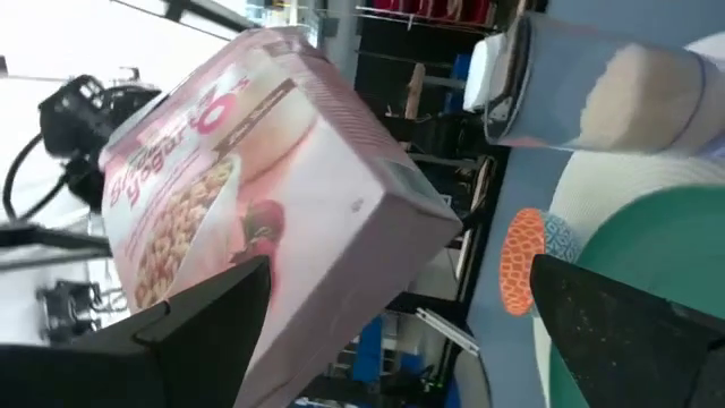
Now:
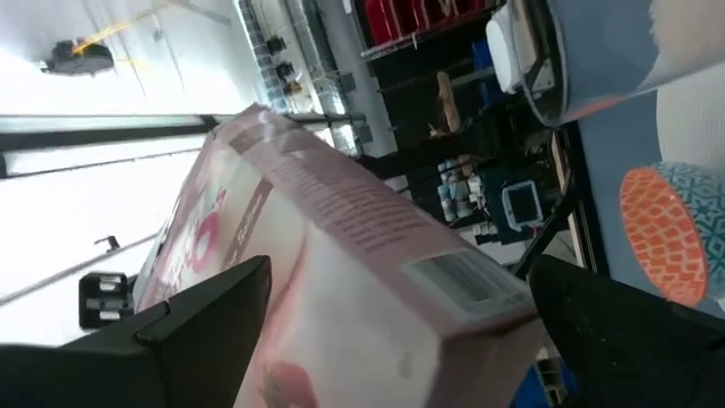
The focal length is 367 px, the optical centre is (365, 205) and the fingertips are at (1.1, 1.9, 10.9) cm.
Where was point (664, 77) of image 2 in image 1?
[578, 146]
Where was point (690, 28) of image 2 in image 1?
[603, 121]
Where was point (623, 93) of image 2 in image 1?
[549, 143]
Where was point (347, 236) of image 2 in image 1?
[345, 131]
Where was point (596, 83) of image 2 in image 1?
[533, 128]
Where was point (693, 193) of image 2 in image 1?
[555, 238]
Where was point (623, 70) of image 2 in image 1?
[553, 130]
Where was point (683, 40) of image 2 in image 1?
[594, 127]
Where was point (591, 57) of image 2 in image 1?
[537, 111]
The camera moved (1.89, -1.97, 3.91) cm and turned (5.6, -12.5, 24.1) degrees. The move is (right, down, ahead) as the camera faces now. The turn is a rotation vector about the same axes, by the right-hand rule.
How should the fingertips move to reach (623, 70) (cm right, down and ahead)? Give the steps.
In image 1: (553, 130)
Lens distortion: small, but there's too little parallax to triangulate reliably
Depth by eye ≈ 16.2 cm
Right of the camera = (x − centre x) × depth / focal length = (623 − 365) × 16.2 / 367 = 11.4 cm
Down from the camera = (y − centre y) × depth / focal length = (70 − 205) × 16.2 / 367 = -6.0 cm
From the fingertips = (right, down, depth) − fingertips = (11.4, -6.0, 16.2) − (1.1, 1.9, 10.9) = (10.3, -7.9, 5.3) cm
Is that point where the fingertips would close? no
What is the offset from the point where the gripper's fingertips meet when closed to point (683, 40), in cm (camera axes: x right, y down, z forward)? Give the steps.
In image 1: (594, 127)
Lens distortion: small
With the camera's turn undone = (594, 127) rotated by (-5.6, 12.5, -24.1) degrees = (656, 38)
Disparity in x = 656 − 683 = -27 px
Pixels from centre = 656 − 365 = 291 px
Depth = (focal length × move right − pixels from centre × move ahead) / disparity = (367 × 1.89 − 291 × 3.91) / (-27) = (693.63 − 1137.81) / (-27) = -444.18 / (-27) = 16.5 cm
Right of the camera = (x − centre x) × depth / focal length = (683 − 365) × 16.5 / 367 = 14.3 cm
Down from the camera = (y − centre y) × depth / focal length = (40 − 205) × 16.5 / 367 = -7.4 cm
From the fingertips = (right, down, depth) − fingertips = (14.3, -7.4, 16.5) − (1.1, 1.9, 10.9) = (13.2, -9.3, 5.6) cm
Is that point where the fingertips would close? no
